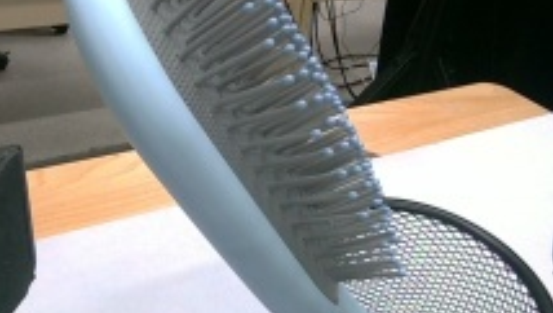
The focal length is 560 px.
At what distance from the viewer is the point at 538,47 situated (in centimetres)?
144.8

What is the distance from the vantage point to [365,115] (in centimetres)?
53.0

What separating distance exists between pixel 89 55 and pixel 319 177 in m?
0.055

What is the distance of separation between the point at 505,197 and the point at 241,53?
1.144 feet

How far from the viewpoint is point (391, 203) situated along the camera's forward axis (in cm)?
22.2

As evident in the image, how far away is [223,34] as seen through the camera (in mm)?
111

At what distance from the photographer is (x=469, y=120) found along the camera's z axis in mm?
540

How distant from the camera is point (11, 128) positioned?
1481mm

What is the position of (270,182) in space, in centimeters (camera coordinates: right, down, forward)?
(-0.2, 0.5, 12.2)

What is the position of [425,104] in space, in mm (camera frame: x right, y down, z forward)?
(144, -51, 560)

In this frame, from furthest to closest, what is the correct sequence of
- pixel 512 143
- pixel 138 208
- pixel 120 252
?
1. pixel 512 143
2. pixel 138 208
3. pixel 120 252

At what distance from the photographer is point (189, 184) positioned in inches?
4.40

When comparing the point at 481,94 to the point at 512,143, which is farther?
the point at 481,94

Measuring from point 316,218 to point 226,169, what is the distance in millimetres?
29

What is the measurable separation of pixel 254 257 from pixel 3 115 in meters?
1.607

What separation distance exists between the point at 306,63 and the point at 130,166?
317mm

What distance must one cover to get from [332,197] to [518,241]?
0.937 feet

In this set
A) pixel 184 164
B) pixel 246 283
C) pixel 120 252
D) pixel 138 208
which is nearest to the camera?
pixel 184 164

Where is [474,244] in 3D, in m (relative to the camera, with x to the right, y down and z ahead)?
(0.073, 0.032, 0.214)

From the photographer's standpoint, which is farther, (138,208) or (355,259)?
(138,208)

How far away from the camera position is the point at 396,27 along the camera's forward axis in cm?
146.6

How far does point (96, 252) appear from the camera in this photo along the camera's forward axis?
313 mm

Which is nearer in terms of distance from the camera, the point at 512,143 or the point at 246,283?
the point at 246,283
